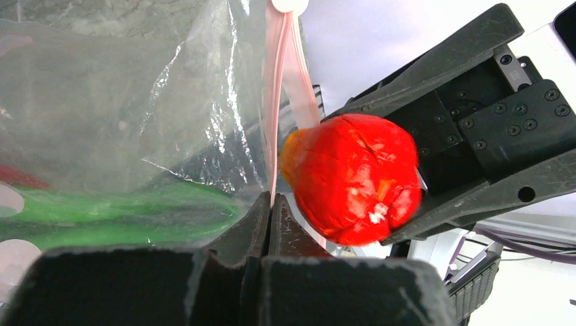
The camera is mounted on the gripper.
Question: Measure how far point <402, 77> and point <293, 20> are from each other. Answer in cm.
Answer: roughly 6.5cm

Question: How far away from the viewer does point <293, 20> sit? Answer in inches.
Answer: 5.5in or so.

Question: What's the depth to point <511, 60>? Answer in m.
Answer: About 0.171m from the camera.

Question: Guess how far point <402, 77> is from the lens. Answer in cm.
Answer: Roughly 15.5cm from the viewpoint.

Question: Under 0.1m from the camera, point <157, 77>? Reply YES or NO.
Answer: NO

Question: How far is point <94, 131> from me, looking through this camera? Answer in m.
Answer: It's about 0.301m away.

